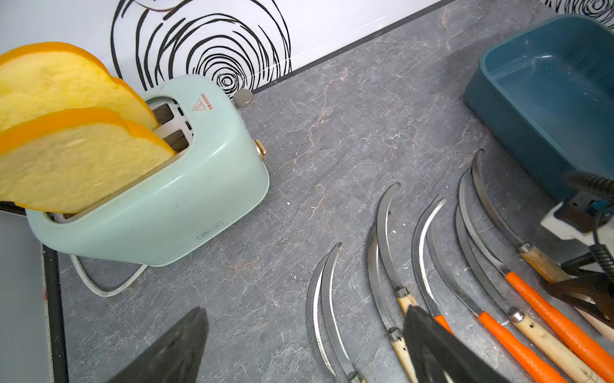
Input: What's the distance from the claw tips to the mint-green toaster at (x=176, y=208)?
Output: Looks like 0.197 m.
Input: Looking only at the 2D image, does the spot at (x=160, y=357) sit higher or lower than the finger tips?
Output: In the 2D image, the spot at (x=160, y=357) appears lower than the finger tips.
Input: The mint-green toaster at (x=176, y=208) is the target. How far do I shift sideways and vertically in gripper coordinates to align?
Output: Move the gripper 0.139 m left and 0.030 m down.
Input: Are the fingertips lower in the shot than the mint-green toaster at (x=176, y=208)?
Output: Yes.
